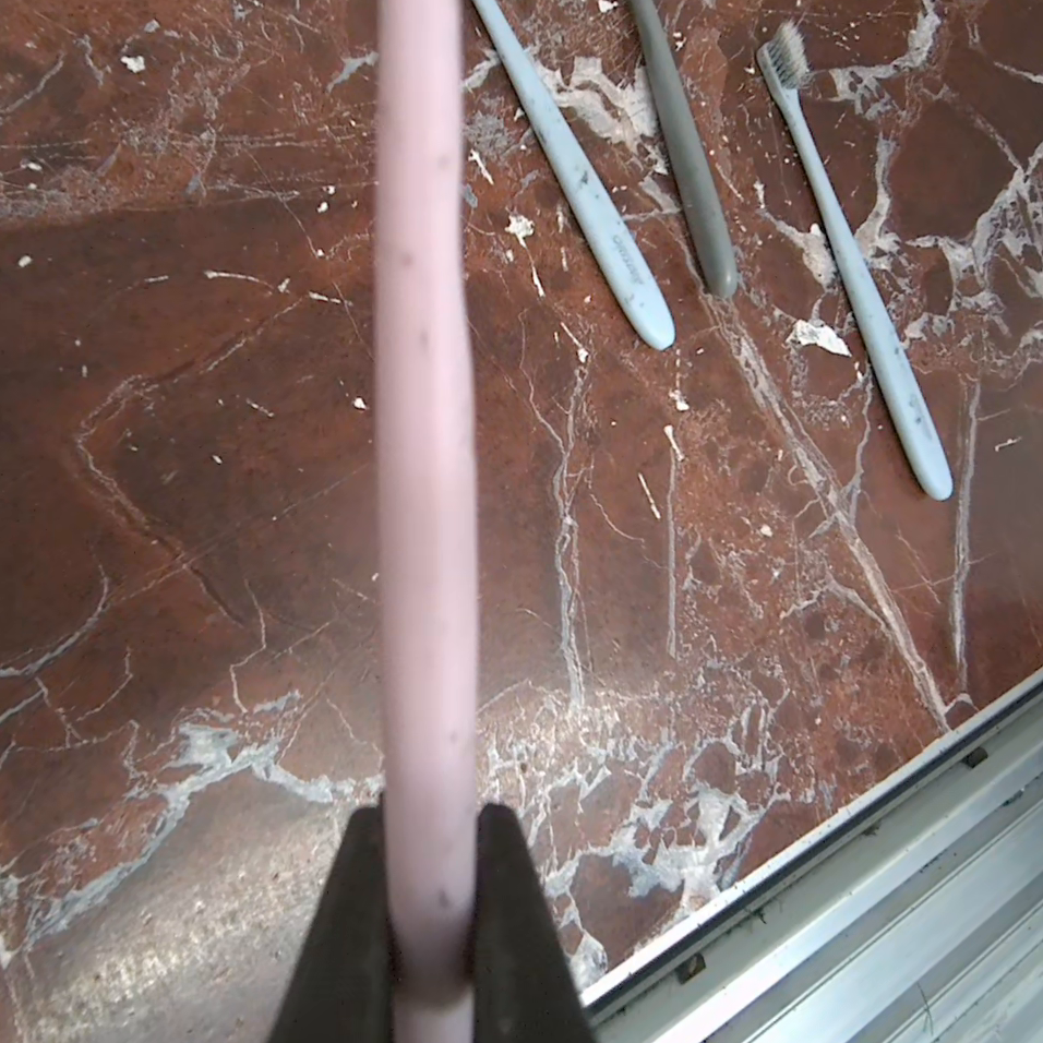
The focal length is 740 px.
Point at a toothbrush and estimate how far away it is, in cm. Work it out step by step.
Pixel: (786, 67)
Edges: (774, 36), (935, 499)
Span in pixels = sqrt((935 - 774)^2 + (499 - 36)^2) = 490 px
Physical span ≈ 18.2 cm
Distance from the camera = focal length * physical span / span in pixels = 740 * 18.2 / 490 = 27.5 cm
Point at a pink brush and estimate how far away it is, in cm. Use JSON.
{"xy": [422, 326], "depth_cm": 6.6}
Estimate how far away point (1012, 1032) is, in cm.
26.7
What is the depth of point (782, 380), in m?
0.280
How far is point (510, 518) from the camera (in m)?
0.235
